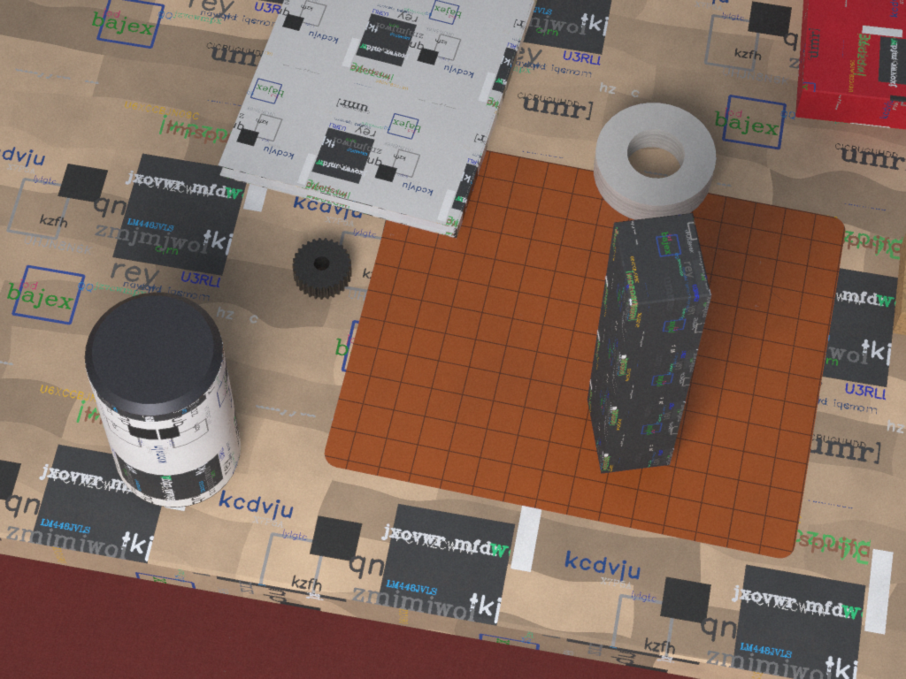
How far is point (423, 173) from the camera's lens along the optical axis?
1.231 meters

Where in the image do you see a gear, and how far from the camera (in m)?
(326,278), 1.201 m

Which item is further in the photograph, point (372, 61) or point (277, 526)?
point (372, 61)

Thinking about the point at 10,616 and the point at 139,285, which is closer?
the point at 139,285

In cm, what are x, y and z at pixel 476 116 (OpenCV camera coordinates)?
(1.3, -12.6, 124.8)

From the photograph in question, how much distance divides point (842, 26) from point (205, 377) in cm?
44.1

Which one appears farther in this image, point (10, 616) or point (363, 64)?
point (10, 616)

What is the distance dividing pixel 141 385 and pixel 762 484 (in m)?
0.334

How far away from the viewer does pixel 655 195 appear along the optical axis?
1.218m

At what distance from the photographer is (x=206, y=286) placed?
1.212 metres

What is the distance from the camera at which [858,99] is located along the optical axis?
1240 mm

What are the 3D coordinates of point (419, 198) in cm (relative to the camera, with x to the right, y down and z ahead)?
(-1.8, -7.8, 122.4)

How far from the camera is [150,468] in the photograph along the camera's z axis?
1.105 meters

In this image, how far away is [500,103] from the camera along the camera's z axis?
1.258m

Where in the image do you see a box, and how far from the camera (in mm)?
(647, 340), 1027 mm

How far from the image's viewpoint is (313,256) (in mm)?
1207

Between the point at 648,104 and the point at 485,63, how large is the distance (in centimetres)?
9.7

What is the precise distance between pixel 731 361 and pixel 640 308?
0.210 meters

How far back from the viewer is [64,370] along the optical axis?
1188 mm
